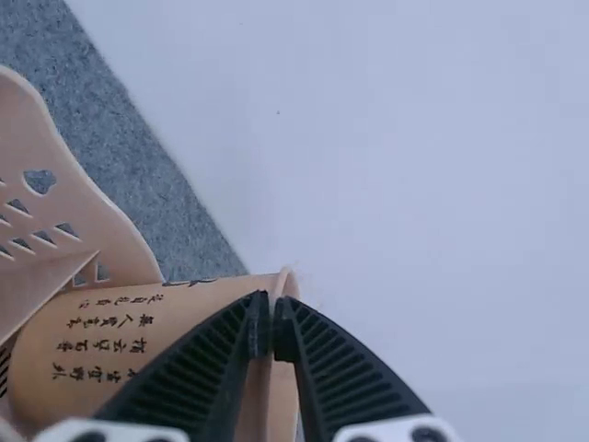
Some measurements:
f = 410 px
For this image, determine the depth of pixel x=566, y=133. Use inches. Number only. 13.0
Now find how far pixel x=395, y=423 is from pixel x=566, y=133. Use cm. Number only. 33.6
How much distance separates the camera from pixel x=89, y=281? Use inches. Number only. 8.1
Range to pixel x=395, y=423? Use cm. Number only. 7.5
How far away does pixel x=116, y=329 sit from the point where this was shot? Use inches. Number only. 6.0
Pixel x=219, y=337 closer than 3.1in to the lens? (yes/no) no
